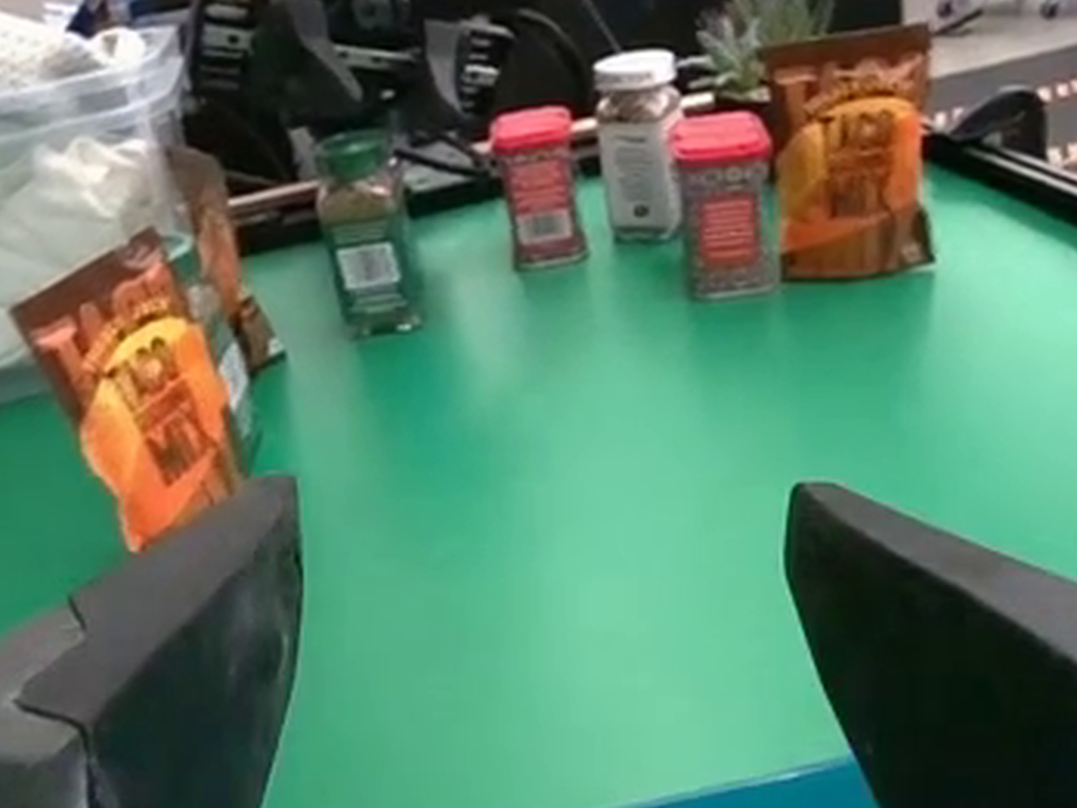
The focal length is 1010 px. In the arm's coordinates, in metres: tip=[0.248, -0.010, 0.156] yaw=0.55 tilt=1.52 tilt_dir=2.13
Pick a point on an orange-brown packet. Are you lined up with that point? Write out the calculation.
Orange-brown packet: at (846, 153)
Where the gripper would land if it went straight down: below the picture
Gap right in the picture ≈ 0.165 m
Gap up in the picture ≈ 0.400 m
Picture right, in the arm's axes = (cos(yaw), sin(yaw)) = (cos(0.55), sin(0.55)) = (0.853, 0.523)
Picture up, in the arm's axes = (-sin(yaw), cos(yaw)) = (-0.523, 0.853)
Move = gap right × picture right + gap up × picture up = 0.165 × (0.853, 0.523) + 0.400 × (-0.523, 0.853) = (-0.068, 0.427) m
New position = tip + move = (0.248, -0.010) + (-0.068, 0.427) = (0.180, 0.417) m
Distance to move = √((-0.068)² + 0.427²) = 0.432 m
Lined up (within 0.02 m)? 0.432 ≥ 0.02, so no
